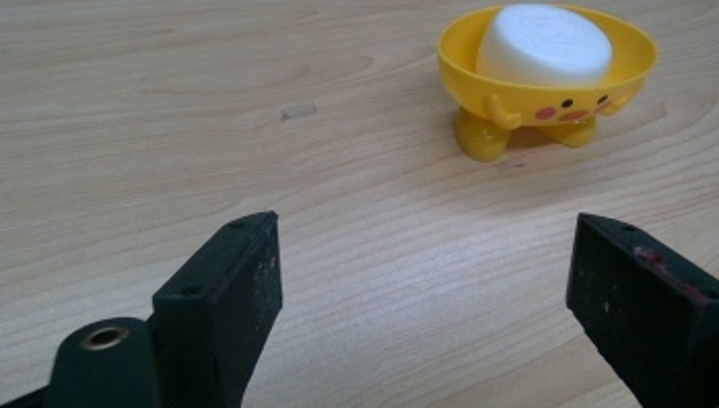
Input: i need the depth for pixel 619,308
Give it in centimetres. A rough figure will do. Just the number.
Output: 8
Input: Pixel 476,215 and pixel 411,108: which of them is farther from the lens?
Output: pixel 411,108
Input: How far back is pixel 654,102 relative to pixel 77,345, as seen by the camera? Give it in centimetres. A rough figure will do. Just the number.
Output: 24
